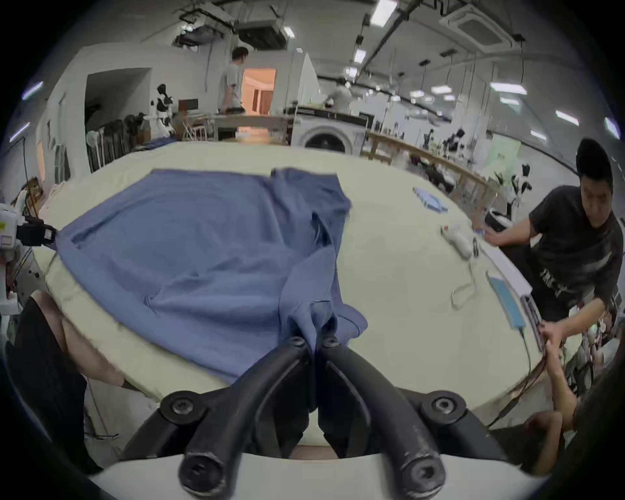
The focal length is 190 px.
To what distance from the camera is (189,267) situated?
0.21 meters

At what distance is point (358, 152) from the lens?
1.38m

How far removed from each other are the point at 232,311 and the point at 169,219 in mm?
259

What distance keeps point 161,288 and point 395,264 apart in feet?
1.11

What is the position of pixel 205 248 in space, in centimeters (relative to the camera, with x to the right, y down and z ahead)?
(-15.4, -0.2, 23.7)

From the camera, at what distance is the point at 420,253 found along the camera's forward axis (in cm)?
32.0

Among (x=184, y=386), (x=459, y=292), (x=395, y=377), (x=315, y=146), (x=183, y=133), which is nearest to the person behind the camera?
(x=184, y=386)

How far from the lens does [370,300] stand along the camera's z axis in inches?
8.69

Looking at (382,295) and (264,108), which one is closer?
(382,295)

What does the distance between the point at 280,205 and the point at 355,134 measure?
132.2 centimetres

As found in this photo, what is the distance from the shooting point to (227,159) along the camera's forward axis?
597 millimetres

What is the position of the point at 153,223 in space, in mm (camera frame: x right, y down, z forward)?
(-291, -48, 255)

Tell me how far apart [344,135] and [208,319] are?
1556 mm

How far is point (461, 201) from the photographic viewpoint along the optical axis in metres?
3.20

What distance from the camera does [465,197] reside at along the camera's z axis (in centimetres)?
338.6

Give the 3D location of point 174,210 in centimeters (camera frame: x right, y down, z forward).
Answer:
(-27.2, -7.9, 29.4)

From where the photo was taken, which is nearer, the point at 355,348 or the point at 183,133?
the point at 355,348

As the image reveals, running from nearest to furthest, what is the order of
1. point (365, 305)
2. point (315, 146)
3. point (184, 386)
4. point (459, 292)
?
1. point (184, 386)
2. point (365, 305)
3. point (459, 292)
4. point (315, 146)

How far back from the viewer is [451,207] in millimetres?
633

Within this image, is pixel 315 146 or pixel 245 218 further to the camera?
pixel 315 146

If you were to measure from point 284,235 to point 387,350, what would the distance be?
0.21 m

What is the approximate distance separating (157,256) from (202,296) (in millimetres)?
120

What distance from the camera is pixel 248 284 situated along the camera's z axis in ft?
0.65
